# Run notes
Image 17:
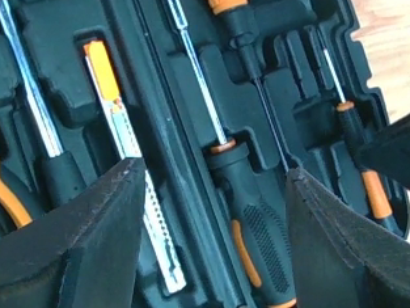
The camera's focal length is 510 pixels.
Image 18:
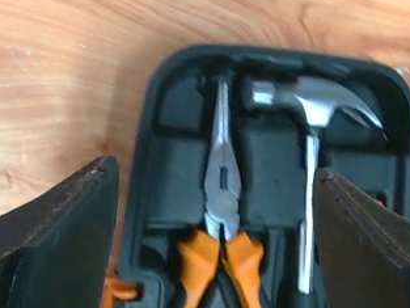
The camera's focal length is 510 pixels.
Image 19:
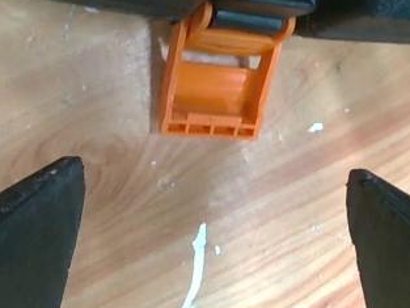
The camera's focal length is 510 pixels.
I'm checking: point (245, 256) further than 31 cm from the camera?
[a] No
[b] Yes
[a]
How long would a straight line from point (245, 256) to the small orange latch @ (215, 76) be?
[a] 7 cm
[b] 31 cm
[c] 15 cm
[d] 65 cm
[a]
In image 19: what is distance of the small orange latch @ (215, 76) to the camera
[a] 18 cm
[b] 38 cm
[a]
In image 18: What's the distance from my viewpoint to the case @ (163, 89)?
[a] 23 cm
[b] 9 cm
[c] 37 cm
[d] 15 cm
[a]
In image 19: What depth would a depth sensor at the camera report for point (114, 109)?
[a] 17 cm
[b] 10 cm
[a]
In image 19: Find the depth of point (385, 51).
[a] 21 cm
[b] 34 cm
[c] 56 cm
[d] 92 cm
[a]
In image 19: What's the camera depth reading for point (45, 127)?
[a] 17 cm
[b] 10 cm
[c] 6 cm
[a]
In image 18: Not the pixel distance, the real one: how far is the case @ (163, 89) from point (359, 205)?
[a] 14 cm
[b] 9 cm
[a]
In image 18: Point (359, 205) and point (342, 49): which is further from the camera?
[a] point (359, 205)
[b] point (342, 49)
[b]
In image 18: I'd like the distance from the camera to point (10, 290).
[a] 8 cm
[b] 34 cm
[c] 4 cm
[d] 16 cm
[a]
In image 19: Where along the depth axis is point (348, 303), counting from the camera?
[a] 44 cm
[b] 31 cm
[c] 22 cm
[c]
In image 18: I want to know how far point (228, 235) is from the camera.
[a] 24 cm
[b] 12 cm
[a]
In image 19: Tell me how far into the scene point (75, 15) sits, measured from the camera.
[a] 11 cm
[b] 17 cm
[b]
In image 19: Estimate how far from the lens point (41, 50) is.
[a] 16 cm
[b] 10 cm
[a]
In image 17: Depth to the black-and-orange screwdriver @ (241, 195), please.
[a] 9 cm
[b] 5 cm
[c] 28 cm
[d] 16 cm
[c]
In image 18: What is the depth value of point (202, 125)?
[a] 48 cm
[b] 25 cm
[b]
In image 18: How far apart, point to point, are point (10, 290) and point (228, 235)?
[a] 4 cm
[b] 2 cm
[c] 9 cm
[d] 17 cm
[d]
